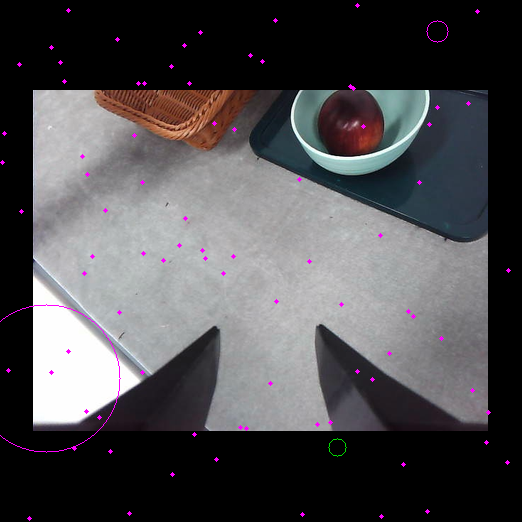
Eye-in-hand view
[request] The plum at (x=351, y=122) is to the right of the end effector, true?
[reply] Yes
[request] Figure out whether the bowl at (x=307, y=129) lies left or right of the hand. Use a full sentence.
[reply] With respect to the fingers, the bowl at (x=307, y=129) is located on the right.
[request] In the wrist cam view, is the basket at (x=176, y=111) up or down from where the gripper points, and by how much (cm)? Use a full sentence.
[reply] On the wrist cam picture, the basket at (x=176, y=111) is away from where the fingers aim, vertically, by 10.1 centimeters up.
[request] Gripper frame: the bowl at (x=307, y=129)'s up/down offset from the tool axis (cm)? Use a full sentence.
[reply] The up/down move of the end effector in its own frame that lines it up with the bowl at (x=307, y=129) is 7.7 centimeters up.
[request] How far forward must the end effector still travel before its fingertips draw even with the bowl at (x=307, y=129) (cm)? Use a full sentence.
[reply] The fingertips would draw even with the bowl at (x=307, y=129) after a forward move of 24.1 centimeters.
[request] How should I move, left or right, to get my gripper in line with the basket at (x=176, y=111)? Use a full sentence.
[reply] Horizontally, the basket at (x=176, y=111) is offset from the gripper to the left.
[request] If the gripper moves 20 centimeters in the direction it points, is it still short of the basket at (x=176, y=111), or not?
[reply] Yes
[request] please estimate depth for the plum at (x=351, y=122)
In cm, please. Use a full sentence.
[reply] From where the picture was taken, the plum at (x=351, y=122) is about 28.5 centimeters away.
